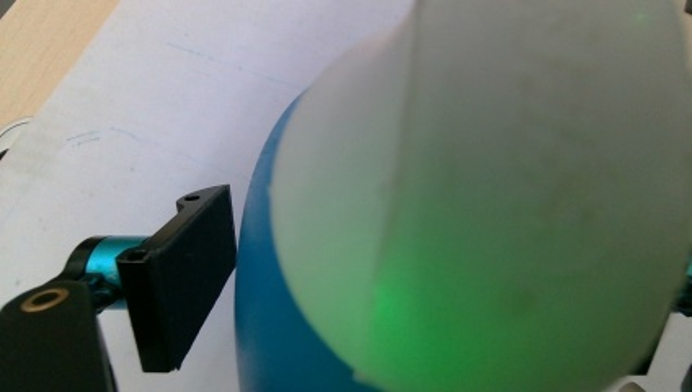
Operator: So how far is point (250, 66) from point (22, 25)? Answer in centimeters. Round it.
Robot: about 18cm
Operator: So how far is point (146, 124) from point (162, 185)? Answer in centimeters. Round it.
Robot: about 4cm
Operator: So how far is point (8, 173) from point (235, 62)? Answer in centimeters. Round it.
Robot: about 16cm
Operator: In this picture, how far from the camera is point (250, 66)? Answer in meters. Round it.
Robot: about 0.25m
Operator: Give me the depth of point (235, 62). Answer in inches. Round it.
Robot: about 10in
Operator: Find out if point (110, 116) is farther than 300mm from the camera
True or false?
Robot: false
